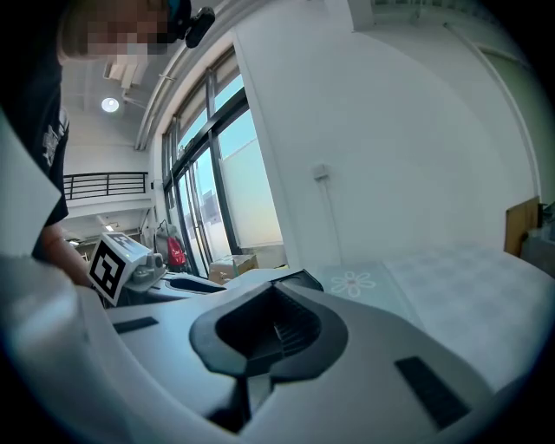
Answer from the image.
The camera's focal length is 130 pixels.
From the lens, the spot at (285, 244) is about 918mm away.
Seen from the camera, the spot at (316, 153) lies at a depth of 742mm.
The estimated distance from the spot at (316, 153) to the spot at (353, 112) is 349mm.
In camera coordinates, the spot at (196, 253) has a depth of 2283mm.
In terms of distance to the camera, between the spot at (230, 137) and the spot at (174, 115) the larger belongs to the spot at (174, 115).
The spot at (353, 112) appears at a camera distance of 580mm.
